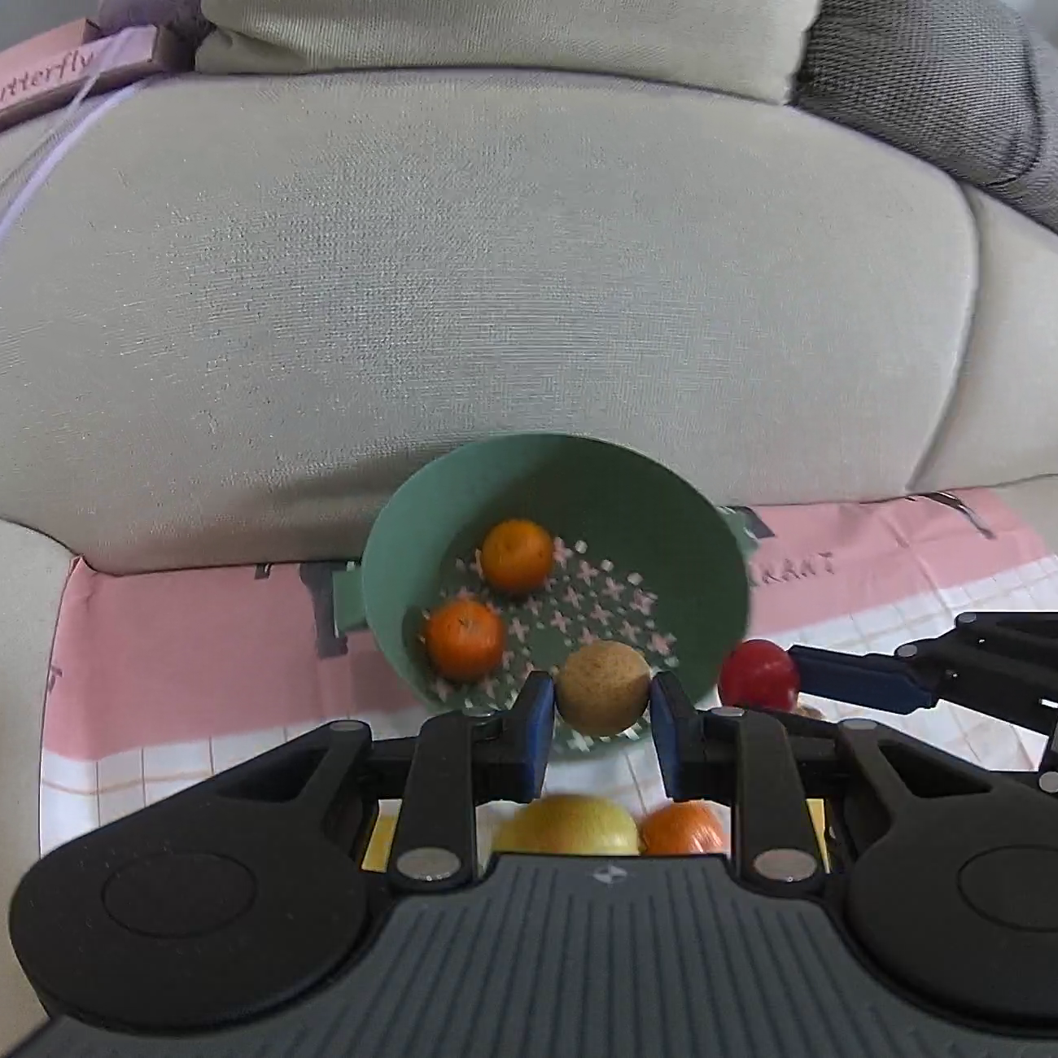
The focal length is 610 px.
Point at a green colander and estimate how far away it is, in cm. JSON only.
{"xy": [648, 570], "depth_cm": 38.1}
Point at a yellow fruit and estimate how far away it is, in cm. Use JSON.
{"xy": [562, 824], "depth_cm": 23.7}
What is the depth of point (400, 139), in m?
0.265
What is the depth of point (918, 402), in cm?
49.1
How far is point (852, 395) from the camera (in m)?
0.455
